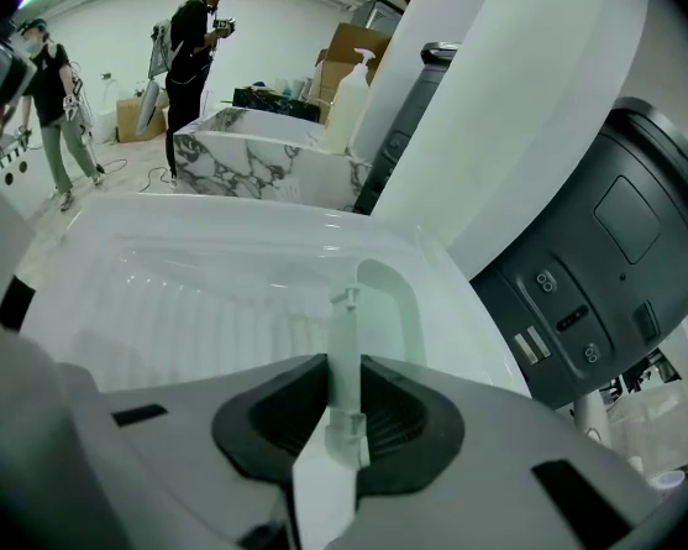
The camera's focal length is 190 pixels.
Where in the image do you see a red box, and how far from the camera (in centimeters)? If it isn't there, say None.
None
For this image, is the camera closer to the point at (290,391) or not, when compared with the thin translucent white plastic strip? True or false? If it isn't there, say None.
true
Find a white basin. Give the pixel, then the depth in centimeters. If it isn't there, say None.
(198,289), 13 centimetres
